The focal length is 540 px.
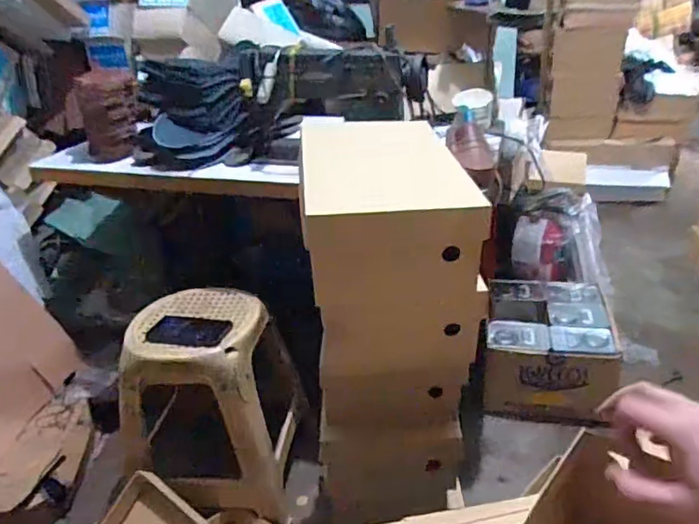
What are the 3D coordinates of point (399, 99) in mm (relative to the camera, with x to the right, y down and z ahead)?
(104, -331, 1091)

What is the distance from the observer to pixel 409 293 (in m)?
0.668

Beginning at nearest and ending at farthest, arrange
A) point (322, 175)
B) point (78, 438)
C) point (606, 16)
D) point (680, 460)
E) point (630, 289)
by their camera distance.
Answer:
1. point (680, 460)
2. point (322, 175)
3. point (78, 438)
4. point (630, 289)
5. point (606, 16)

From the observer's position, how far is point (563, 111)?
7.708 ft

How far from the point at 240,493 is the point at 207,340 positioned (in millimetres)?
339

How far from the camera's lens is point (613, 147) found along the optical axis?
7.665 ft

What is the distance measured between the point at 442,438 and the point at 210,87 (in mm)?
902

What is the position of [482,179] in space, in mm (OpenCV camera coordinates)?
(264, -163, 1044)

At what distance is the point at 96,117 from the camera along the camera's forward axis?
127.6cm

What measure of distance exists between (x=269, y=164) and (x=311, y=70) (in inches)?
8.89

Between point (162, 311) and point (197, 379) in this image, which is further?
point (162, 311)

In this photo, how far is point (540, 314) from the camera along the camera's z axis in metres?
1.491

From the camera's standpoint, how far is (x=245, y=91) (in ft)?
3.831

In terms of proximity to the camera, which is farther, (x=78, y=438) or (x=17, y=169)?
(x=17, y=169)

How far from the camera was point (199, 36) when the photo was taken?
1.487 metres

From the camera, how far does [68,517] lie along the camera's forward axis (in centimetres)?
127.9

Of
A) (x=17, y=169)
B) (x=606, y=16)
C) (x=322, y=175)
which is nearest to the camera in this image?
(x=322, y=175)

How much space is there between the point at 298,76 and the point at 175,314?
570 millimetres

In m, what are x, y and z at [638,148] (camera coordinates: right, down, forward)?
(1.290, -0.508, 2.304)

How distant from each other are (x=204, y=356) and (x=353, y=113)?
56.0 centimetres

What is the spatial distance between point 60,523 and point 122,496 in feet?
1.027

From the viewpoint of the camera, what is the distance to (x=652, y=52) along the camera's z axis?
2.338 metres

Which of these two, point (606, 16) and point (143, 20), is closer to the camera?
point (143, 20)
